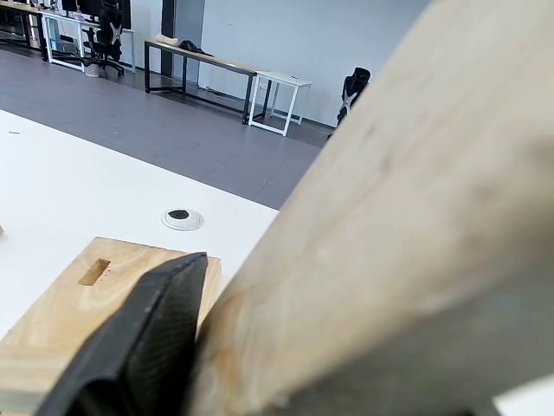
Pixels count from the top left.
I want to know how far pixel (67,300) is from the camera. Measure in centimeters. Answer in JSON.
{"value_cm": 17.5}

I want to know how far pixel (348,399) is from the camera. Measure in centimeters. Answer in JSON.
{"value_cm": 4.8}

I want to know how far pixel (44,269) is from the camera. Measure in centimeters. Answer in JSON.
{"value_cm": 22.7}

